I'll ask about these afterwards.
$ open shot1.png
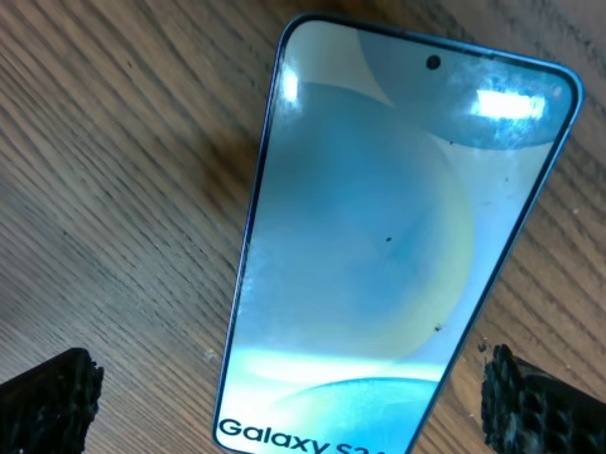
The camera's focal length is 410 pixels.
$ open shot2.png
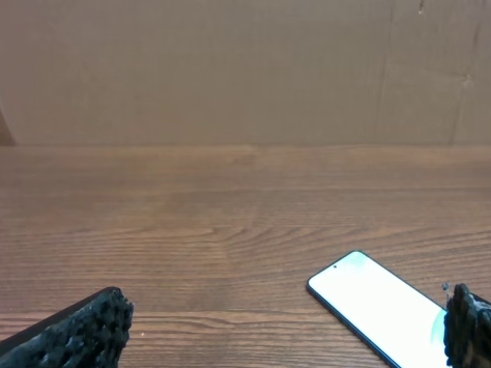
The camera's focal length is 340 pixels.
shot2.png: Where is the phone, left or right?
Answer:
right
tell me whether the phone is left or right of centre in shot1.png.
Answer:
right
